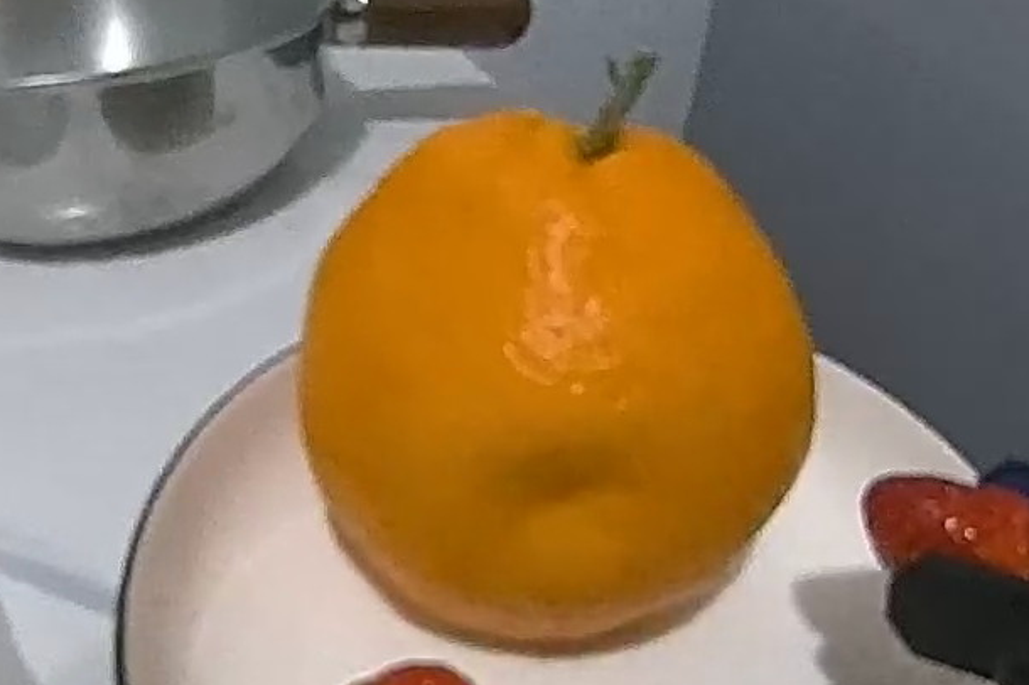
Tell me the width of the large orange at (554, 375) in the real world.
8.5cm

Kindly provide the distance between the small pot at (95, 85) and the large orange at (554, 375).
16.4cm

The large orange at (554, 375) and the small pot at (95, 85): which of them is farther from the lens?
the small pot

